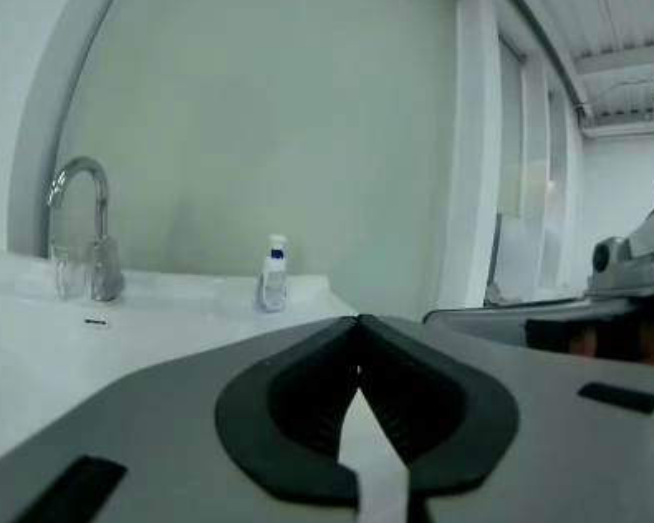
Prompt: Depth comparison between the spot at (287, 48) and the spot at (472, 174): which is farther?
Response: spot at (472, 174)

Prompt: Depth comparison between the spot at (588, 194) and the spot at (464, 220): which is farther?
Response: spot at (588, 194)

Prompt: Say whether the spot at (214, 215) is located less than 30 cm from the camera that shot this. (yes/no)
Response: No

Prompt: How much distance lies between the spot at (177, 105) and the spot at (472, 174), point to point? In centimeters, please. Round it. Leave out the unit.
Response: 119

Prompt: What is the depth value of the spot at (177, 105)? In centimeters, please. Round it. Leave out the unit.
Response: 53

